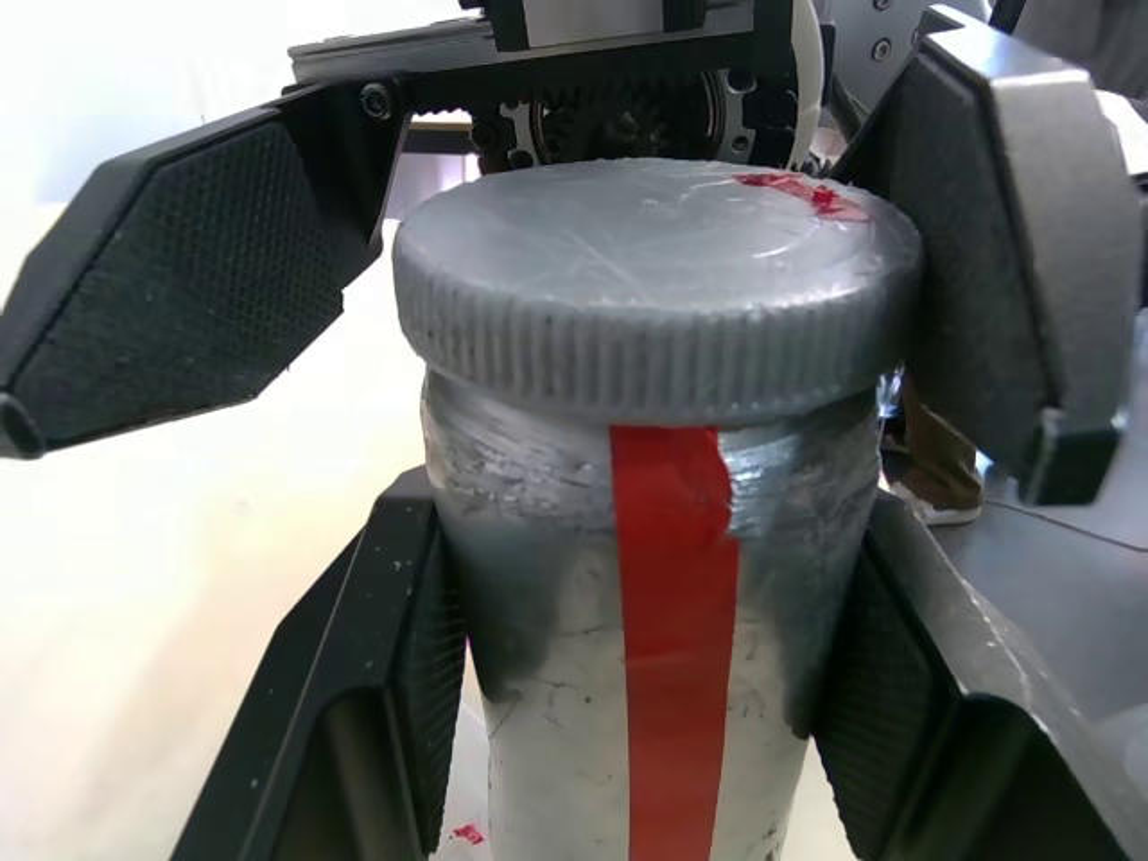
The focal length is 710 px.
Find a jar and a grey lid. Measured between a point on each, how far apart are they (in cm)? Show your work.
Jar: at (539, 608), depth ≈ 6.5 cm
Grey lid: at (655, 262), depth ≈ 5.8 cm
Offset across the image ≈ 3.2 cm
Depth offset = 6.5 − 5.8 = 0.7 cm
Total distance = √(offset across the image² + depth offset²) = √(3.2² + 0.7²) = 3.3 cm
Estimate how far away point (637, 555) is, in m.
0.059
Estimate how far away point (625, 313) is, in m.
0.052
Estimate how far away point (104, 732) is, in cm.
20.9
